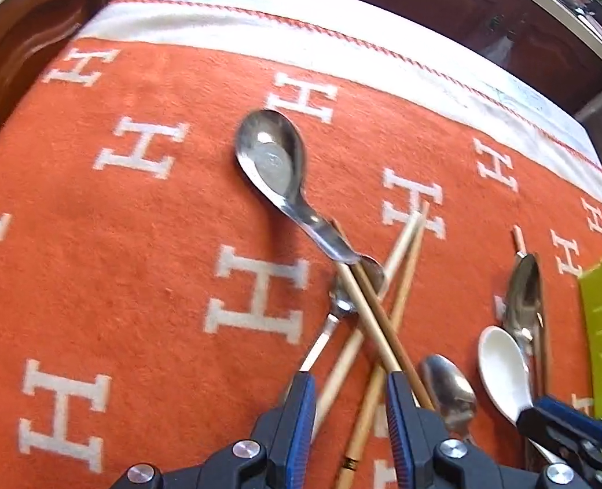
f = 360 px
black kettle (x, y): Not found.
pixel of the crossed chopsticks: (362,413)
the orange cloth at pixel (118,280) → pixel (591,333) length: 34 centimeters.
